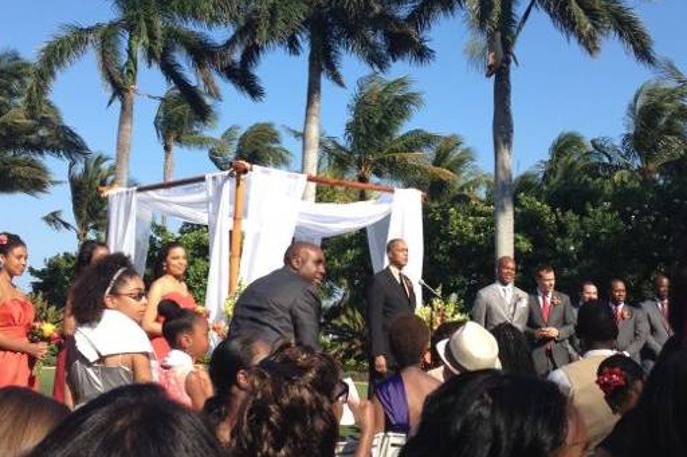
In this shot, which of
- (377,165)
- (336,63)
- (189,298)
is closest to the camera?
(189,298)

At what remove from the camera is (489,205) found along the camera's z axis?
28.6m

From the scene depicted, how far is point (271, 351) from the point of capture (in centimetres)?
390

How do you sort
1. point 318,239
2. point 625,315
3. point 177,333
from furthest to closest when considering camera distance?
point 318,239
point 625,315
point 177,333

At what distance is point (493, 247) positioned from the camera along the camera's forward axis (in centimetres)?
2648

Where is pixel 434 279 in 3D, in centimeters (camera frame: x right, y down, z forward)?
(272, 153, 2804)

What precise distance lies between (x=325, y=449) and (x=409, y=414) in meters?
1.82

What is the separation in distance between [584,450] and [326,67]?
25.1m

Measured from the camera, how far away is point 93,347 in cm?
479

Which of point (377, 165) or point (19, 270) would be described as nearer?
point (19, 270)

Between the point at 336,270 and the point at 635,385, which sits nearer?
the point at 635,385

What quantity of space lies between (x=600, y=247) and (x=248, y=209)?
15.0m

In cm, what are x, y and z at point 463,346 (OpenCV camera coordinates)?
(57, 56, 447)

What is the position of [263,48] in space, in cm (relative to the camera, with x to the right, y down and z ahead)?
(-223, -503, 2612)

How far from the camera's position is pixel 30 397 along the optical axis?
7.03 ft

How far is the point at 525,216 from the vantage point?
1017 inches

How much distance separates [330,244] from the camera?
102 ft

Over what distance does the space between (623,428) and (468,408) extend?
4.21 ft

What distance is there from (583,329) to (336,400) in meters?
2.60

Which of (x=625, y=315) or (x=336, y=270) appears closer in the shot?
(x=625, y=315)

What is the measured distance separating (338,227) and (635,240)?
13777mm

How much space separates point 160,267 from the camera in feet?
24.4

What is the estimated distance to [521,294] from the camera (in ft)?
31.0
